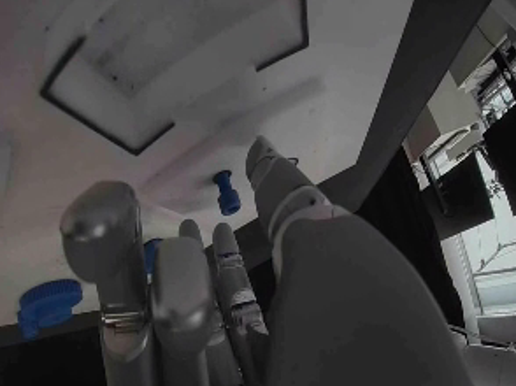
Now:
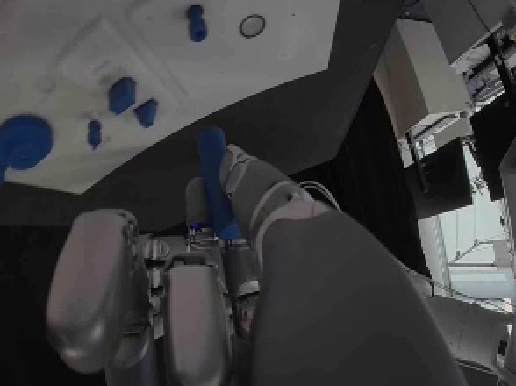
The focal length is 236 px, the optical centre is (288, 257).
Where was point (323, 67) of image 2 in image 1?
[352, 164]
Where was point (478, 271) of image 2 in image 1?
[504, 276]
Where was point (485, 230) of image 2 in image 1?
[507, 234]
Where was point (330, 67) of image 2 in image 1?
[358, 161]
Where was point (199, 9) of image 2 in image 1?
[227, 174]
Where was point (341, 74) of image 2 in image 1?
[369, 160]
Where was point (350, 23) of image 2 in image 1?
[381, 125]
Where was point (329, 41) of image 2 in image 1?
[360, 145]
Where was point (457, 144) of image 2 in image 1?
[471, 157]
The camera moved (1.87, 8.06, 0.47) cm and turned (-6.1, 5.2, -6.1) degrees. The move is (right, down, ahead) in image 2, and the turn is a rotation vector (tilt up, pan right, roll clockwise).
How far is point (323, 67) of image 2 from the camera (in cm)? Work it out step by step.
In image 1: (352, 164)
Lens distortion: too large to triangulate
Depth by eye ≈ 25.7 cm
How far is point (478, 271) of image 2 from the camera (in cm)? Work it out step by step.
In image 1: (504, 276)
Lens distortion: too large to triangulate
Depth by eye ≈ 289.8 cm
